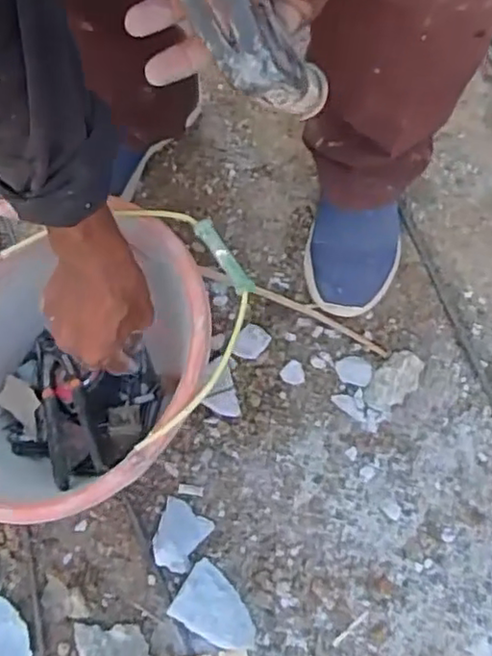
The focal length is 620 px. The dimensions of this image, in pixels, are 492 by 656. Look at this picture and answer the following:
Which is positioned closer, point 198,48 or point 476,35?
point 198,48

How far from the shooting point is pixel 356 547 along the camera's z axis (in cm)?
67.8

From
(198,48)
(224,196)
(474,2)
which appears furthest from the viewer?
(224,196)

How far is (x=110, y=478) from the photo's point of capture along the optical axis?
499 millimetres

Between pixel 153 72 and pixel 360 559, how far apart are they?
52.6 centimetres

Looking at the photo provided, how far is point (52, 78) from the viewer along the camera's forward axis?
361mm

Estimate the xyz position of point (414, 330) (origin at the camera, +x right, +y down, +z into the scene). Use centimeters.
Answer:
(20.1, 0.2, 76.0)

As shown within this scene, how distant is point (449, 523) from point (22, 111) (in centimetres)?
58.0

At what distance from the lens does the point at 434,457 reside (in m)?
0.712

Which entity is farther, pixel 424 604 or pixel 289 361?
pixel 289 361

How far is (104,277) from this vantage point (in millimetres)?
502

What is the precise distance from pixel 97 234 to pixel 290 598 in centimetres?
42.5

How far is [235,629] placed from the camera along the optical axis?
620 mm

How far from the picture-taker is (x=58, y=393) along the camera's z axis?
66.1 cm

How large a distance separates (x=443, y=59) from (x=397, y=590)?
0.509 metres

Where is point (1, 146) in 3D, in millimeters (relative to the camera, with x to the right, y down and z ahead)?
(-153, -114, 381)

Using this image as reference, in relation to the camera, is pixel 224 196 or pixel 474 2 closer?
pixel 474 2

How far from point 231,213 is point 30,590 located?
0.497m

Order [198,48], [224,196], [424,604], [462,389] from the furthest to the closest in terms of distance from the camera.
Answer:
[224,196]
[462,389]
[424,604]
[198,48]

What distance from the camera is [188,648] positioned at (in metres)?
0.634

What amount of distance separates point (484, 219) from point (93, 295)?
0.536 m

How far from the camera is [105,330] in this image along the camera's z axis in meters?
0.524

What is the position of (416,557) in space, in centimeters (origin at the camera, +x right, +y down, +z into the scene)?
(17.8, 23.9, 67.0)
